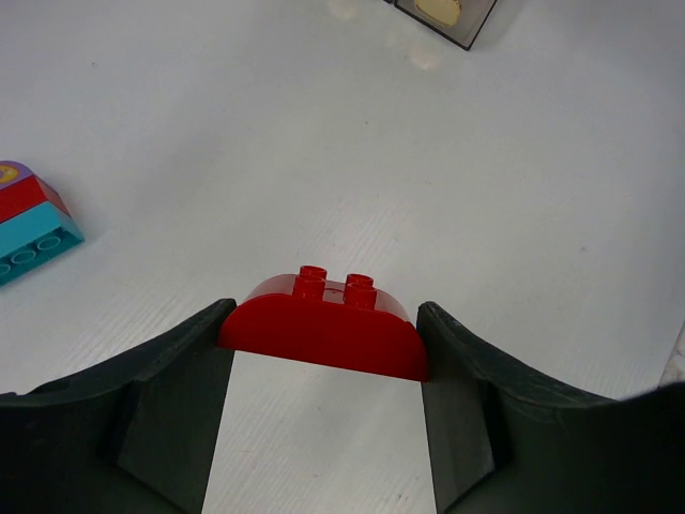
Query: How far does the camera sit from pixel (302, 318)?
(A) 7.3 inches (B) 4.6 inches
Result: B
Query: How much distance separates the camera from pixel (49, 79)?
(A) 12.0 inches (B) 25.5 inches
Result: A
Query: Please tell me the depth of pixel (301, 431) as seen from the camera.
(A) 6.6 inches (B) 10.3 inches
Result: B
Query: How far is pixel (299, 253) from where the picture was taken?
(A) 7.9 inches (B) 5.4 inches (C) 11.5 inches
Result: C
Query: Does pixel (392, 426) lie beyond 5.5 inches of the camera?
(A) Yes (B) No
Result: A
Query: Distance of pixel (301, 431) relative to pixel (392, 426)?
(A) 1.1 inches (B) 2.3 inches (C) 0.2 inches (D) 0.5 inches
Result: B
